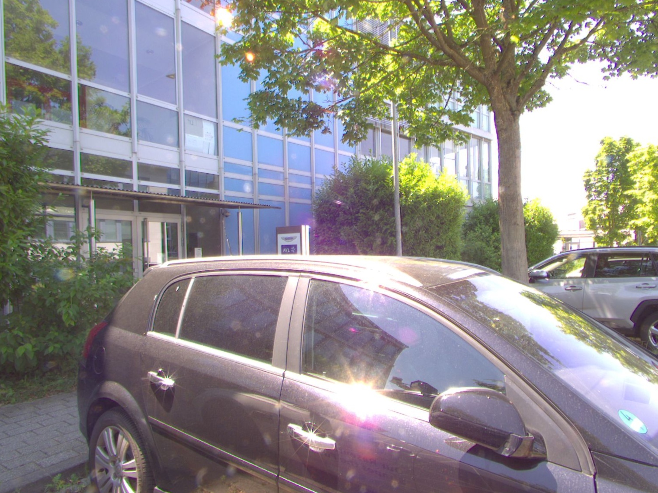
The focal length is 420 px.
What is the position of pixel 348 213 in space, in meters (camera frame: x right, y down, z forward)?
(0.52, -0.84, 11.24)

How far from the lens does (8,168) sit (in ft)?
15.5

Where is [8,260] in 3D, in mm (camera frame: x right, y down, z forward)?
(-3500, 153, 4758)

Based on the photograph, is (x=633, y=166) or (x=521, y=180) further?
(x=633, y=166)

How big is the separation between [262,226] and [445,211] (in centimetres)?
534

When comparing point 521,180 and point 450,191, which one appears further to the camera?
point 450,191

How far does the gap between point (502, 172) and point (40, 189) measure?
5.45 m

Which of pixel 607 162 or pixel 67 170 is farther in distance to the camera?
pixel 607 162

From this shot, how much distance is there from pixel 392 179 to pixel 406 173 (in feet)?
2.36

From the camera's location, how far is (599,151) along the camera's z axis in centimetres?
2538

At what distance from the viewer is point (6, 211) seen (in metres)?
4.54

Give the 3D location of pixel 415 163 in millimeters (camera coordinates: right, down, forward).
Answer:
(2383, -2192, 11699)

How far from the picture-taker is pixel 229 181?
11.9 m

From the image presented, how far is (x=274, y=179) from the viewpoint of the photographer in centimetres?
1314

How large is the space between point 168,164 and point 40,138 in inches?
213

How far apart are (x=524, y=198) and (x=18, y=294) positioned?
6.09 m

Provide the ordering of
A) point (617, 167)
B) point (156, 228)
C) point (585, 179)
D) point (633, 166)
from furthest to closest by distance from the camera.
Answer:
point (585, 179)
point (617, 167)
point (633, 166)
point (156, 228)

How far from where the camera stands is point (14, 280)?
14.8 ft

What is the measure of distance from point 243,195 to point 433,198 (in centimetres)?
532

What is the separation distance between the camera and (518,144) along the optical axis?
509 cm

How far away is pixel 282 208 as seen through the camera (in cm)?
1116

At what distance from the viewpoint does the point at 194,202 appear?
10776 millimetres

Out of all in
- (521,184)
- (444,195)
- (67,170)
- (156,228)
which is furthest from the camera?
(156,228)
